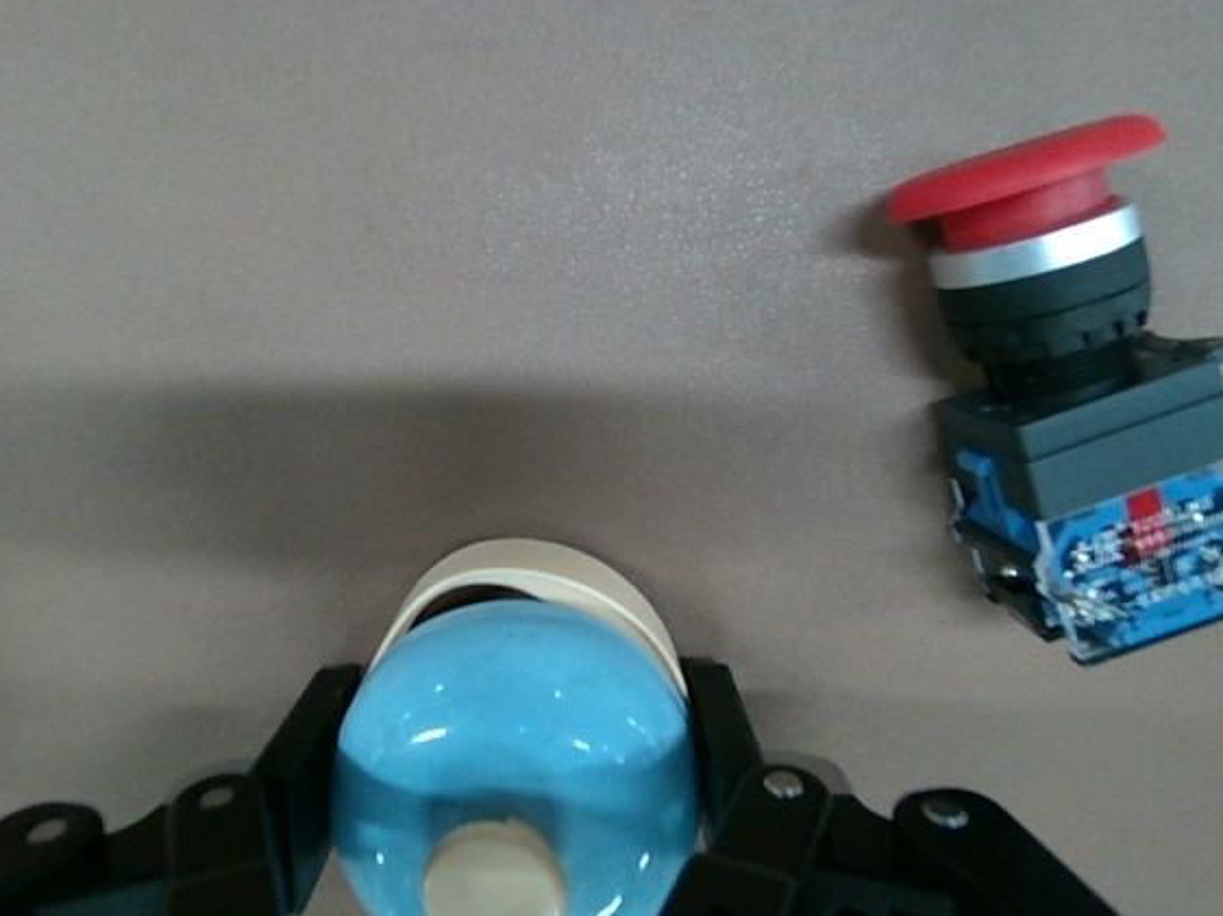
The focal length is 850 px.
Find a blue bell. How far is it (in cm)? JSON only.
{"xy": [516, 780], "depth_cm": 11.3}
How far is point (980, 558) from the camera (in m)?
0.14
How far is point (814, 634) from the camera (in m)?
0.15
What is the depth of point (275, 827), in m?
0.11
